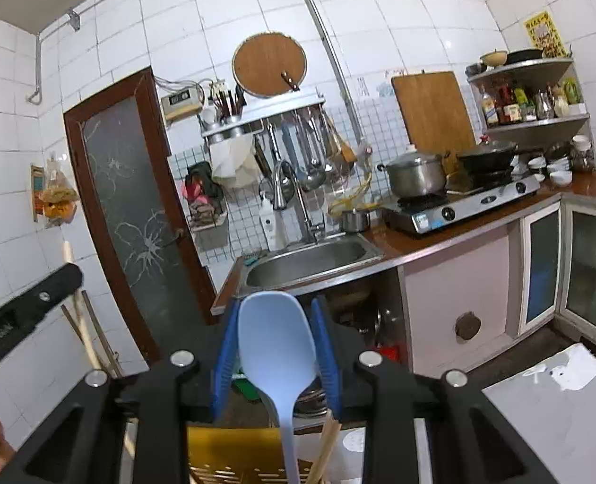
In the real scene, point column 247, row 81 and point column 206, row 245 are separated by 0.9 m, point to point.
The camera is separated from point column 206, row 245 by 1.4 m.
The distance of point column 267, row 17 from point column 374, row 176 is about 1.0 m.
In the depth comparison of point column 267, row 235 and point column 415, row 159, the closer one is point column 415, row 159.
